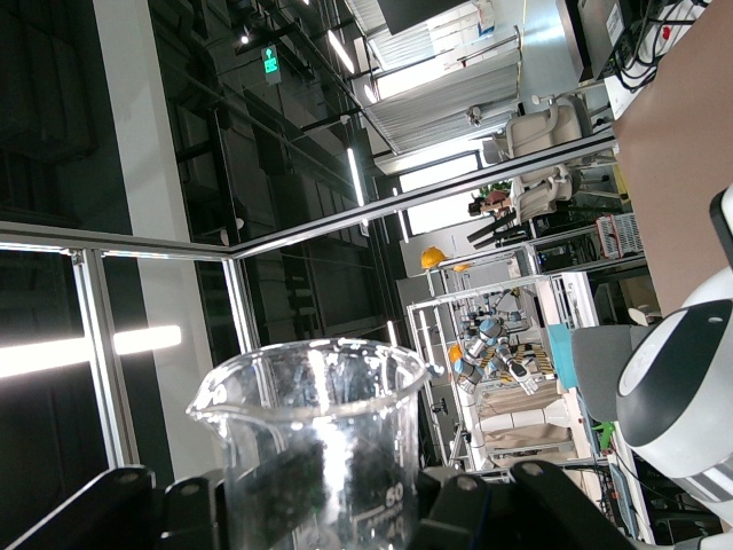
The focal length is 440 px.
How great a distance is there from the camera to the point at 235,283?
136.0cm

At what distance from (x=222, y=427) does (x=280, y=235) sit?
126.4cm

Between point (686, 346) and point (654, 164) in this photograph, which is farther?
point (654, 164)

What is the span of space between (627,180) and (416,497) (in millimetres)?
1204

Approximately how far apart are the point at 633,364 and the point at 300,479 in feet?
0.96

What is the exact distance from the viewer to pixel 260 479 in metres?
0.09

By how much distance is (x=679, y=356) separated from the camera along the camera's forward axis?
26.0cm

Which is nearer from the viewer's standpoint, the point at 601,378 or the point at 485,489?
the point at 485,489

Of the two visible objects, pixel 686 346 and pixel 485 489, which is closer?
pixel 485 489

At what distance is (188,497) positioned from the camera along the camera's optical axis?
0.10m

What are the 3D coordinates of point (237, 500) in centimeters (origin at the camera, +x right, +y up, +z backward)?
(-2.9, -5.0, -9.8)

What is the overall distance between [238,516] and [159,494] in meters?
0.03

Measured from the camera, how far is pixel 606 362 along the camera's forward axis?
6.531 feet

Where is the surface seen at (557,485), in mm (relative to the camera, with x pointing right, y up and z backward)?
(40, -44, -93)

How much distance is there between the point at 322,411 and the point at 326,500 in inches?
0.73

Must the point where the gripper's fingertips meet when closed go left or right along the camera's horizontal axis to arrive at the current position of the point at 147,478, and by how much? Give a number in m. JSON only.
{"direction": "left", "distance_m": 0.040}

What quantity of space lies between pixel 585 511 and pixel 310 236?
49.63 inches

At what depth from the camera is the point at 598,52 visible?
947 mm

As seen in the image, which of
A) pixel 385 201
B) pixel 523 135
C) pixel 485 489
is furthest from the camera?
pixel 523 135

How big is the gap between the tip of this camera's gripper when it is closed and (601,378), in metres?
2.17

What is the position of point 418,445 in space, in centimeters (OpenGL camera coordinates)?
(1.3, -4.3, -11.4)

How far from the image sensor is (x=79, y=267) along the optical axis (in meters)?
0.89

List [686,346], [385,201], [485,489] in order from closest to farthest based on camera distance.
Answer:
[485,489]
[686,346]
[385,201]

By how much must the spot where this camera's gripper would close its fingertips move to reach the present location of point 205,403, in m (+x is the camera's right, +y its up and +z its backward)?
(-0.028, 0.030, 0.059)

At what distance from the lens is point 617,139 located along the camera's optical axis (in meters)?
1.08

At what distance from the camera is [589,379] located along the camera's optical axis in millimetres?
2043

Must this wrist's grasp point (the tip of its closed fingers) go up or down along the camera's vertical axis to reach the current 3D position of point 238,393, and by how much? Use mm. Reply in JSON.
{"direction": "up", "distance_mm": 28}
